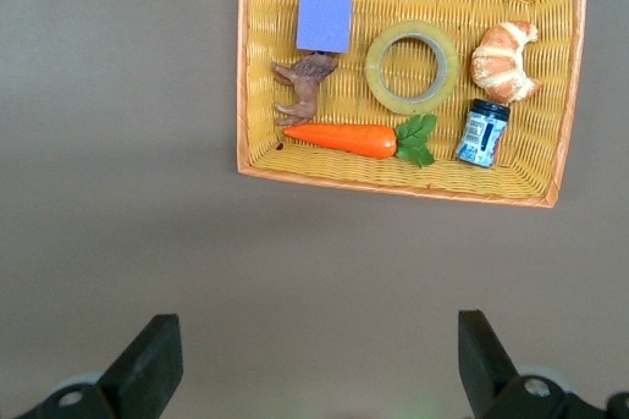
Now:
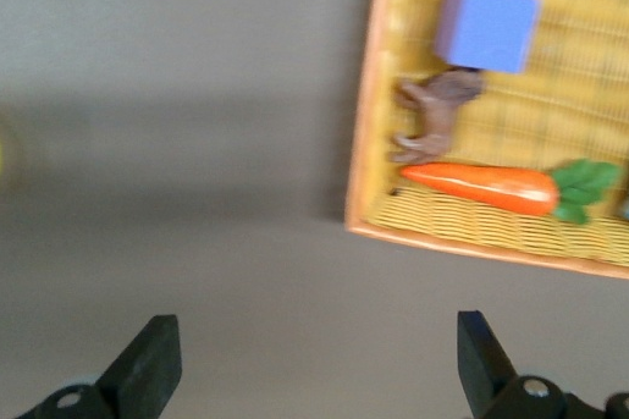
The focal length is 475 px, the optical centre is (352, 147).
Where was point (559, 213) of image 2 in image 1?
[402, 155]
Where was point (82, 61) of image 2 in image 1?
[56, 67]
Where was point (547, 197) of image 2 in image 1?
[389, 143]
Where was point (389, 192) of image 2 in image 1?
[276, 147]
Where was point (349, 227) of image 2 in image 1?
[239, 169]
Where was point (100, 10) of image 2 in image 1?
[66, 31]
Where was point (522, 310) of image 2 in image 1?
[393, 236]
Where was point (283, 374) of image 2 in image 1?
[217, 293]
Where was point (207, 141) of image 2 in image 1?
[146, 119]
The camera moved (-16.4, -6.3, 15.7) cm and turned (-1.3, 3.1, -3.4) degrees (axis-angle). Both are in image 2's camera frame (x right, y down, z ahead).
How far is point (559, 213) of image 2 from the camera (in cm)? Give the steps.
In image 1: (402, 155)
Lens distortion: small
With the camera's turn undone = (402, 155) rotated by (1.3, -3.1, 3.4) degrees = (376, 146)
Parallax in x = 376 − 559 = -183 px
Pixels from centre = 376 − 352 = 24 px
Depth = (focal length × move right − pixels from centre × move ahead) ÷ parallax = (475 × (-16.4) − 24 × 15.7) ÷ (-183) = (-7790 − 376.8) ÷ (-183) = -8166.8 ÷ (-183) = 44.6 cm
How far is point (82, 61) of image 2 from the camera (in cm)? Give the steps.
In image 1: (56, 67)
Lens distortion: small
With the camera's turn undone = (56, 67) rotated by (1.3, -3.1, 3.4) degrees = (23, 34)
Parallax in x = 23 − 82 = -59 px
Pixels from centre = 23 − 352 = -329 px
Depth = (focal length × move right − pixels from centre × move ahead) ÷ parallax = (475 × (-16.4) − (-329) × 15.7) ÷ (-59) = (-7790 − (-5165.3)) ÷ (-59) = -2624.7 ÷ (-59) = 44.5 cm
